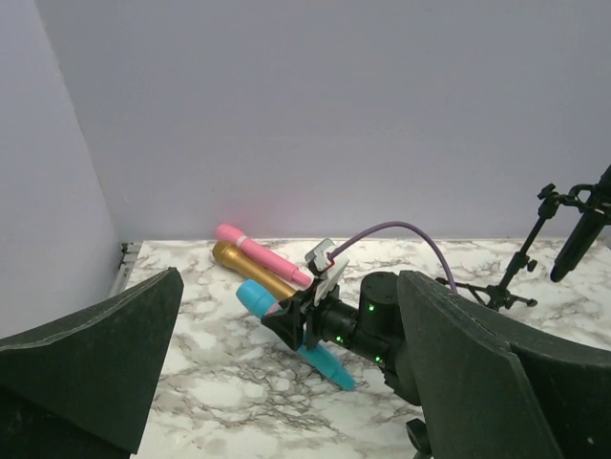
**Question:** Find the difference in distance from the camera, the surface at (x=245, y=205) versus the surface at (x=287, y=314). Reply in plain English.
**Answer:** Roughly 262 mm.

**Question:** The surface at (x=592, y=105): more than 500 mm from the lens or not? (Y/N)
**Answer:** Y

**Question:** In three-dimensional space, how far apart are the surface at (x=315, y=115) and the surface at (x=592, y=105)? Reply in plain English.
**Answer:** I'd say 538 mm.

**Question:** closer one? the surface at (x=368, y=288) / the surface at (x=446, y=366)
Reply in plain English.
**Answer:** The surface at (x=446, y=366).

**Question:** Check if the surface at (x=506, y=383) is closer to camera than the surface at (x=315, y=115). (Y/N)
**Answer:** Y

